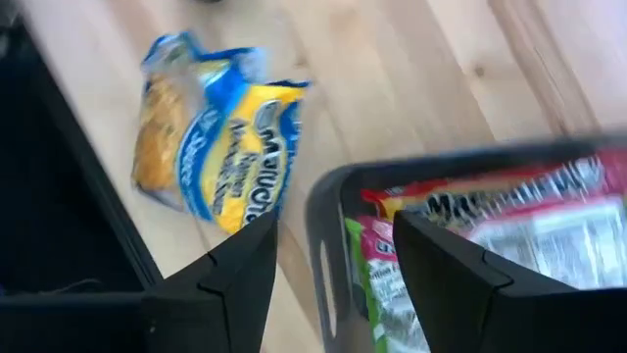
viewer distance to point (436, 319): 86 mm
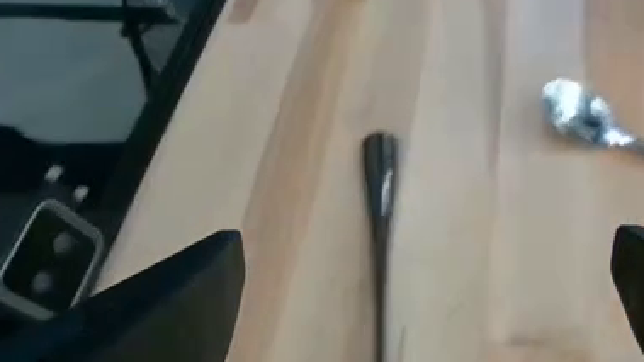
viewer distance to point (362, 141): 293 mm
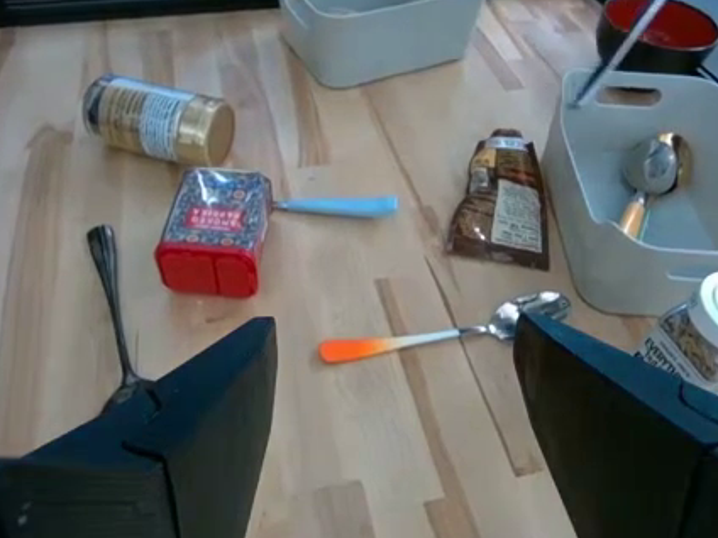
viewer distance to point (474, 307): 393 mm
